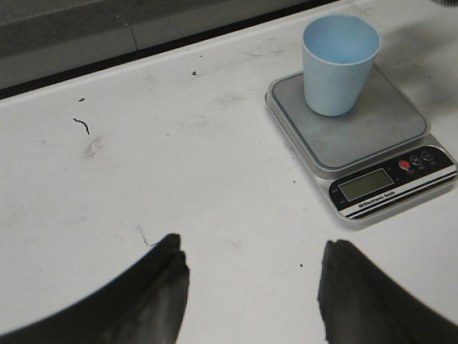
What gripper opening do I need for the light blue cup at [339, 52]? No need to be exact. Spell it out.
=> Six centimetres.
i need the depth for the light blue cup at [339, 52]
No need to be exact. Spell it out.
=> Forty-three centimetres.
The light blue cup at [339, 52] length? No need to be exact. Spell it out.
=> Ten centimetres.
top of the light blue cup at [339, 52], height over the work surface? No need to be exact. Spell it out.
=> Twelve centimetres.
